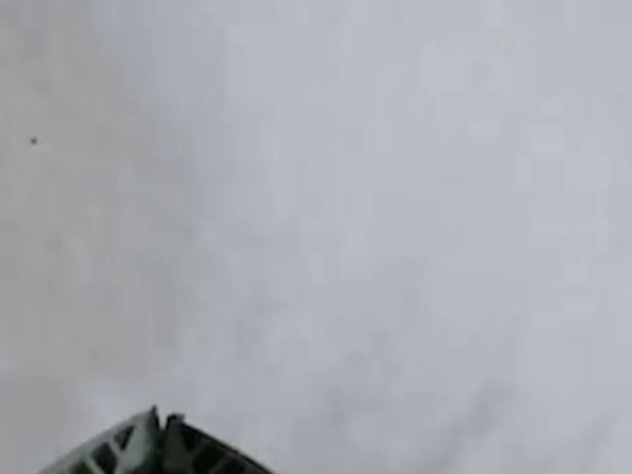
Q: What's the camera's distance to the surface at (499, 295)? Measure in mm. No need to be exact. Spell it out.
A: one hundred forty-two millimetres
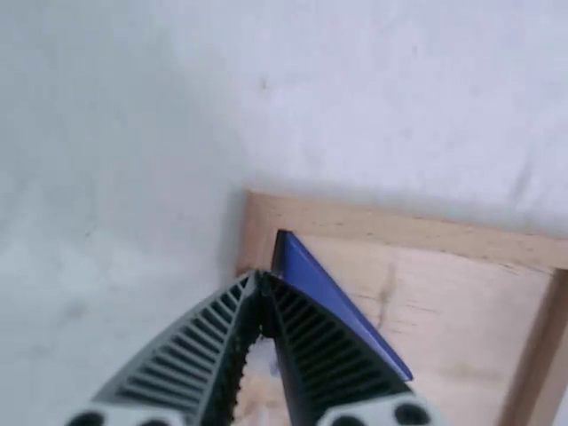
Q: What's the camera's distance to the surface at (369, 72)? Measure in mm. No need to be exact. Spell it out.
A: one hundred fourteen millimetres
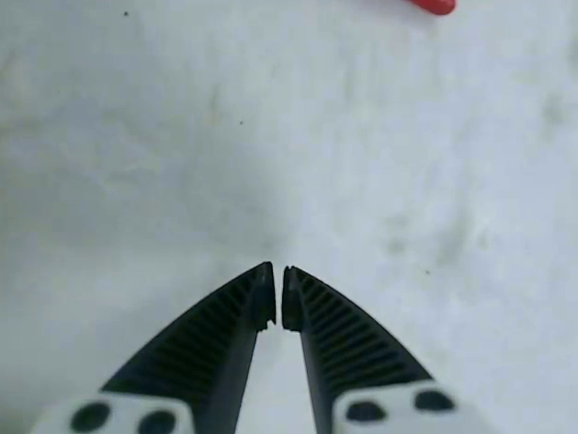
Q: What's the camera's distance to the surface at (165, 317)? Measure in mm. No need to be exact. Spell it out.
A: one hundred thirty-seven millimetres
